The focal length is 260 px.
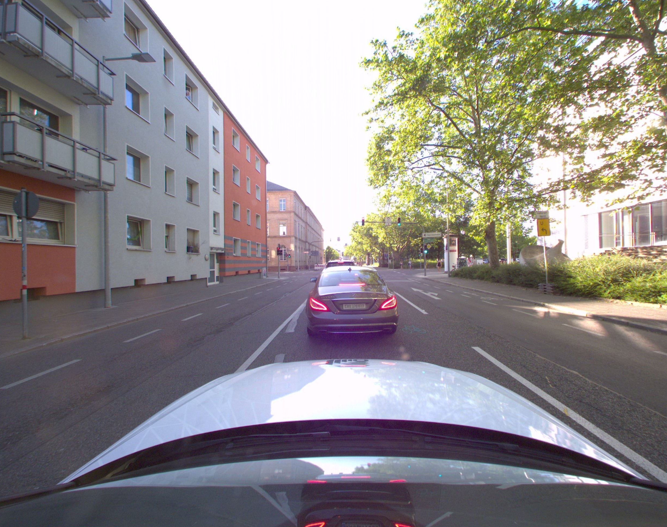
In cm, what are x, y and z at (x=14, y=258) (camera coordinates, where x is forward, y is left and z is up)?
(704, 817, 13)

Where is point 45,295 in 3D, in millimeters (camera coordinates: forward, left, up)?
(7862, 8247, -904)

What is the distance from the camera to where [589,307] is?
7678 mm

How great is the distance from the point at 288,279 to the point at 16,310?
1822 centimetres

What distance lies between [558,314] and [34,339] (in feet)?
42.6

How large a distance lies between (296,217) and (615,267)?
140 ft

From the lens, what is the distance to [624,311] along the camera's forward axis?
22.4 feet

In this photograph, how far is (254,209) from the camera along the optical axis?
24499mm

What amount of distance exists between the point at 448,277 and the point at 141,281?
20233 mm

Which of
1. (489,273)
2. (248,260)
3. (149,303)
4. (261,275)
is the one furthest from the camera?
(261,275)

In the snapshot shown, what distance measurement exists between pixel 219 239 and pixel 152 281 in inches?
261

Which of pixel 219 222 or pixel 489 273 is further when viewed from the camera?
pixel 219 222

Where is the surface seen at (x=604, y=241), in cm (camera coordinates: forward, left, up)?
(2165, -2332, 184)

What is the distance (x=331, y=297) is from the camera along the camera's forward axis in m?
4.67

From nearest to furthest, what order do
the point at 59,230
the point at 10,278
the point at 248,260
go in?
the point at 10,278 → the point at 59,230 → the point at 248,260

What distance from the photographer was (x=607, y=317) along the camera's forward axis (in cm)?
661

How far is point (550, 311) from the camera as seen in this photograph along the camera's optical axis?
764 cm

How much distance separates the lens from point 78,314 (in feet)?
27.5

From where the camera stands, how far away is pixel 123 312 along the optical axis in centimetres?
875

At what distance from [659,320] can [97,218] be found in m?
16.4

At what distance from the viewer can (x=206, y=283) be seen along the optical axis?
1640 centimetres

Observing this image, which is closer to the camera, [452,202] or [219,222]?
[219,222]

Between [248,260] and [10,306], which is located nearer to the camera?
[10,306]
